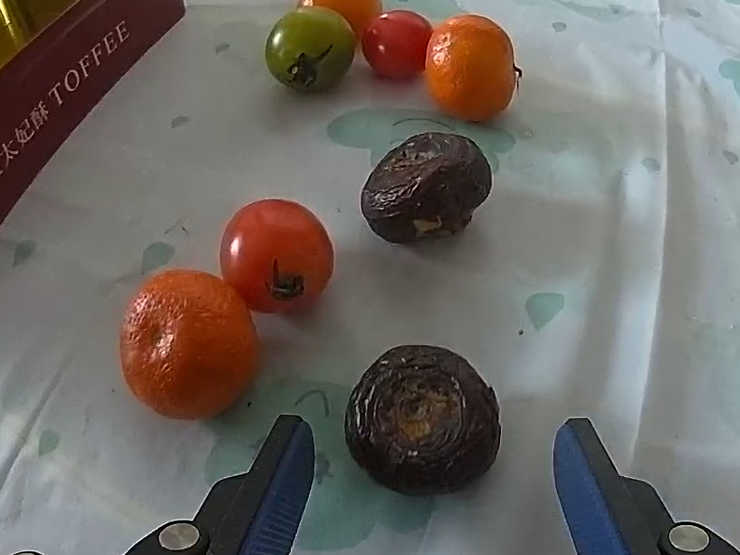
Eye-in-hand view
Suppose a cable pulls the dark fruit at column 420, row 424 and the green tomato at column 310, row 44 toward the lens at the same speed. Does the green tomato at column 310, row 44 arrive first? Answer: no
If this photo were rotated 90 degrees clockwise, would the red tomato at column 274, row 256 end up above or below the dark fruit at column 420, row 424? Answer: above
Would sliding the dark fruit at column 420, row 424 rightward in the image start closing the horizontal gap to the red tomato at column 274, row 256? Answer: no
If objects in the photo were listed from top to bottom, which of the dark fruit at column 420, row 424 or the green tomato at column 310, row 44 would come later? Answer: the dark fruit
